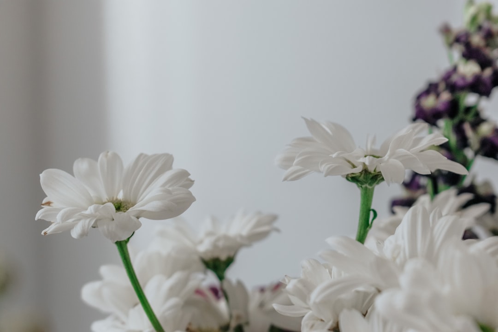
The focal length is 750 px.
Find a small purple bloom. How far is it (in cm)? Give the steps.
Position in the image: (435, 104)
Endpoints: (413, 117), (453, 95)
Span in the image = √((453 − 413)² + (117 − 95)²) = 46 px
Actual span ≈ 2.1 cm
Depth = focal length × actual span ÷ span in the image = 750 × 2.1 ÷ 46 = 34.2 cm
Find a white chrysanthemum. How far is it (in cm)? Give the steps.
Position in the image: (370, 158)
Endpoints: (278, 156), (465, 168)
Span in the image = √((465 − 278)² + (168 − 156)²) = 187 px
Actual span ≈ 6.1 cm
Depth = focal length × actual span ÷ span in the image = 750 × 6.1 ÷ 187 = 24.5 cm
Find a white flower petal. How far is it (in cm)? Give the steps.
Position in the image: (64, 189)
Endpoints: (39, 174), (91, 204)
Span in the image = √((91 − 39)² + (204 − 174)²) = 60 px
Actual span ≈ 1.9 cm
Depth = focal length × actual span ÷ span in the image = 750 × 1.9 ÷ 60 = 23.8 cm
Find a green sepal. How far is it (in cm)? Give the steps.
Position in the image: (365, 179)
Endpoints: (346, 178), (383, 179)
Span in the image = √((383 − 346)² + (179 − 178)²) = 37 px
Actual span ≈ 1.3 cm
Depth = focal length × actual span ÷ span in the image = 750 × 1.3 ÷ 37 = 26.4 cm
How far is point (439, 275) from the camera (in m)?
0.189
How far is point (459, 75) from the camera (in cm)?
35.9
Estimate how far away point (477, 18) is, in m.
0.388
